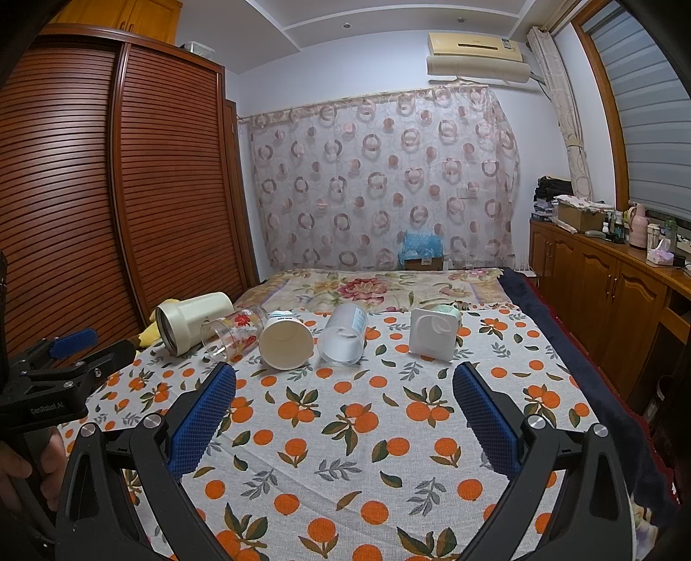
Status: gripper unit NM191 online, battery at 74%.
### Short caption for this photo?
Gripper facing containers in a bedroom

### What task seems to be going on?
A hand-held gripper seems to be about to pick up one of the containers lying on the patterned cloth.

### Distance of the cream tumbler at [192, 319] from the lens? No need to be exact.
~383 mm

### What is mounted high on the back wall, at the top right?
An air conditioner

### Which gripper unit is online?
Gripper unit NM191 is online.

### Need depth of the white square cup at [433, 332] from the camera. No need to be exact.
~319 mm

